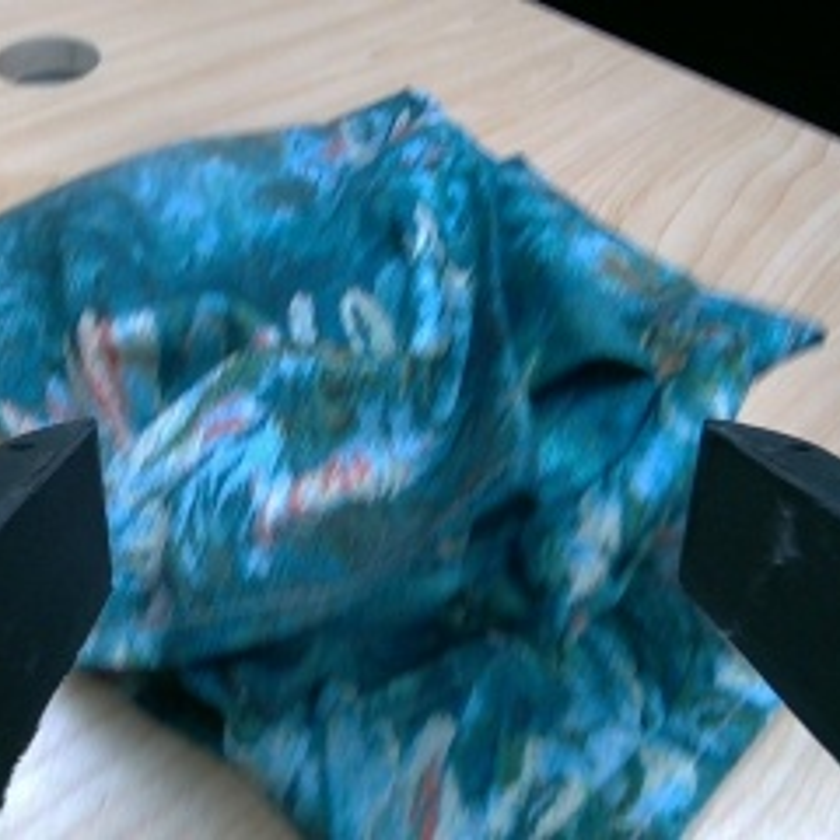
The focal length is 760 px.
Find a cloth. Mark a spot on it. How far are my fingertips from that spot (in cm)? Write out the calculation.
Where the fingertips would meet: pixel (389, 465), depth ≈ 11.2 cm
Cloth: pixel (397, 376), depth ≈ 15.1 cm
Forward = object depth - fingertip depth = 15.1 - 11.2 = 3.9 cm
Right of the fingertips ≈ 0.5 cm
Down from the fingertips ≈ -1.5 cm
Distance = √(forward² + right² + down²) = √(3.9² + 0.5² + (-1.5)²) = 4.2 cm
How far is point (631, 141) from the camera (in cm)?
33.6
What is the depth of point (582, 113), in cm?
35.0
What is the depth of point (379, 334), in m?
0.172
